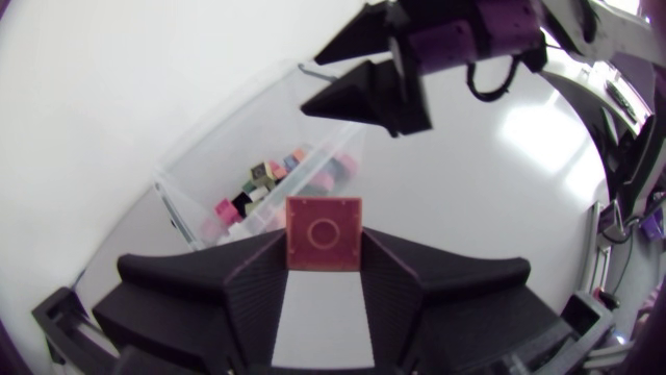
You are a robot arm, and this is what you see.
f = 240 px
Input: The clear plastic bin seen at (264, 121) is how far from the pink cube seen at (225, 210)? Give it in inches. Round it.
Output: That's roughly 6 inches.
